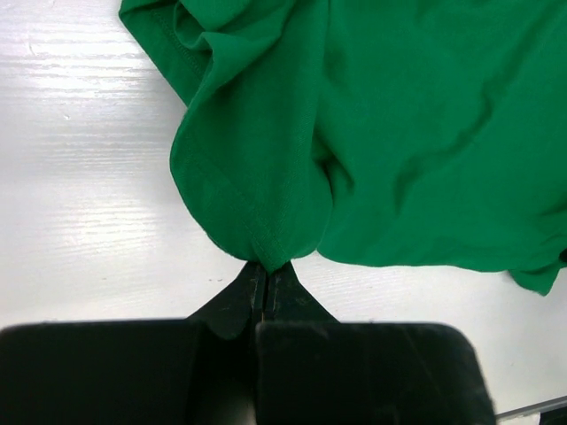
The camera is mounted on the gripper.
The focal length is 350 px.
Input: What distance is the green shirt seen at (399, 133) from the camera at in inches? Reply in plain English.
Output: Close to 10 inches.
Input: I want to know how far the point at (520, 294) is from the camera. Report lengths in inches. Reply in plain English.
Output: Somewhere near 14 inches.
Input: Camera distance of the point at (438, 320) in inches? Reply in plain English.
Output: The point at (438, 320) sits about 13 inches away.
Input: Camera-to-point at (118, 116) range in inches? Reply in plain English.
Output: Depth: 8 inches.
